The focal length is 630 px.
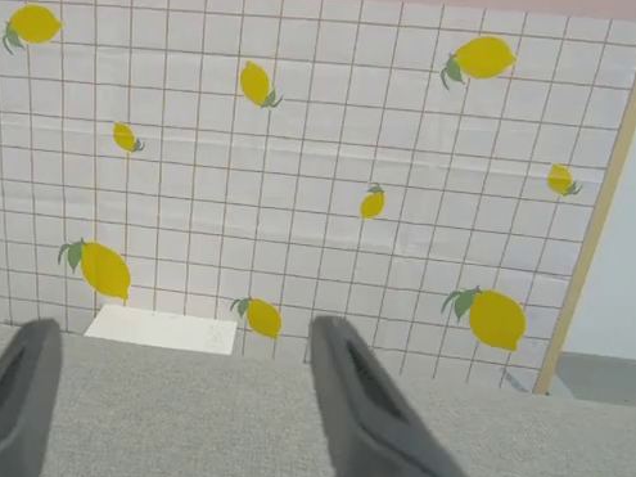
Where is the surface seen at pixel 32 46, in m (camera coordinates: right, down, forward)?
(-0.399, -0.277, 0.852)

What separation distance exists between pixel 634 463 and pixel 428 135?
0.578 metres

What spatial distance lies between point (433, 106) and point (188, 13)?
0.348 metres

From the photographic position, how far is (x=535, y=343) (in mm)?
1028

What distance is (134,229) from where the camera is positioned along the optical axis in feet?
3.112

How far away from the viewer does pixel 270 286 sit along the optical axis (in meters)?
0.988

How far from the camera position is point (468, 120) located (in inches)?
36.24

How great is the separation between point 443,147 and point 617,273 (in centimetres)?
46.6

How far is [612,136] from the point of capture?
93.6 cm

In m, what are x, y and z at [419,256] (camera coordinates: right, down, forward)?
(0.140, 0.027, 0.980)

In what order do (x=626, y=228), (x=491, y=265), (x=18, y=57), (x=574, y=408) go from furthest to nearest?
(x=626, y=228)
(x=491, y=265)
(x=18, y=57)
(x=574, y=408)

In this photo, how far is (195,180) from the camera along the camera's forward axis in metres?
0.929

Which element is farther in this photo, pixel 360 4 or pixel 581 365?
pixel 581 365

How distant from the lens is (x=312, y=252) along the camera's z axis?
0.974m

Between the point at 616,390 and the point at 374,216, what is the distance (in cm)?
63.2

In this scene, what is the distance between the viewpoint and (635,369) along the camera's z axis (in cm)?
127.2

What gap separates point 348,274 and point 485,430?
22.32 inches

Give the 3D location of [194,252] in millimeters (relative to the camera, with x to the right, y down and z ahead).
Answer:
(-189, 19, 966)

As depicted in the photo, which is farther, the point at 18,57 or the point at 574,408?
the point at 18,57

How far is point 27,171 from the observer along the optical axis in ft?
2.986

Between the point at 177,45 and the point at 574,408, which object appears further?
the point at 177,45

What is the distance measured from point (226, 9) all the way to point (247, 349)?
1.660 feet

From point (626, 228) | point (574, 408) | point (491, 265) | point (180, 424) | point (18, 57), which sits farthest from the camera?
point (626, 228)
